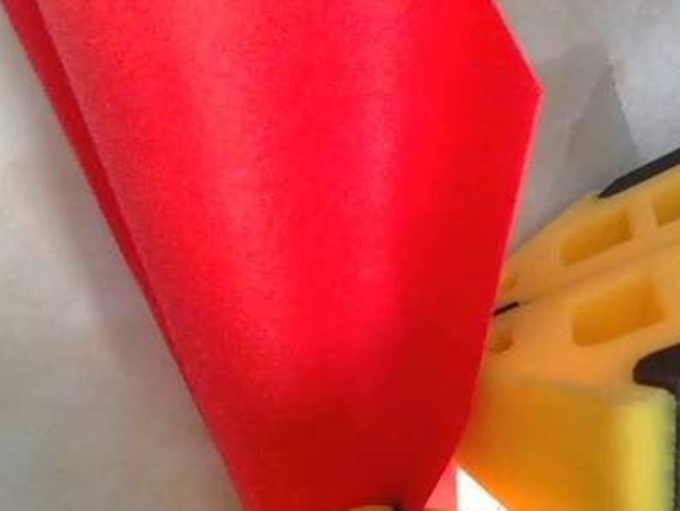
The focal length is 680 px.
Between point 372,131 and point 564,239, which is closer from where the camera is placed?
point 372,131

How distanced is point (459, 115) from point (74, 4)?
3.8 cm

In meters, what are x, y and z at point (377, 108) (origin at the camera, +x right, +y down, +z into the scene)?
(0.004, -0.015, 0.070)

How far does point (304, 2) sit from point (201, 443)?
0.168ft

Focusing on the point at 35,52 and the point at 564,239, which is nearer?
the point at 35,52

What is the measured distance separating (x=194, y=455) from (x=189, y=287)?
2.3 cm

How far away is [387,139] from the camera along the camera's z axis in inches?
2.80

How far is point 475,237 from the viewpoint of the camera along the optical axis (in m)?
0.07

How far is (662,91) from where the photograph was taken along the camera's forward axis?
116 millimetres

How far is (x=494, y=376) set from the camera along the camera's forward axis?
77 mm

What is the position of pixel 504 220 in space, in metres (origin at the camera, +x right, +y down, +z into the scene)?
(0.018, -0.004, 0.074)

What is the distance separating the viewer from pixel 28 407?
0.237 feet

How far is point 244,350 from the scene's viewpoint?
7.4 centimetres

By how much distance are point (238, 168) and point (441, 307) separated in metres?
0.03

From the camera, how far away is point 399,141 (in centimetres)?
7.1

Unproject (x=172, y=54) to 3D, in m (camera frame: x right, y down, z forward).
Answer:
(-0.015, -0.019, 0.065)

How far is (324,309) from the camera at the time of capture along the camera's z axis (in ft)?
0.24

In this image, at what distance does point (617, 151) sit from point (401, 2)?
61mm

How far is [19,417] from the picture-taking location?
0.07 meters
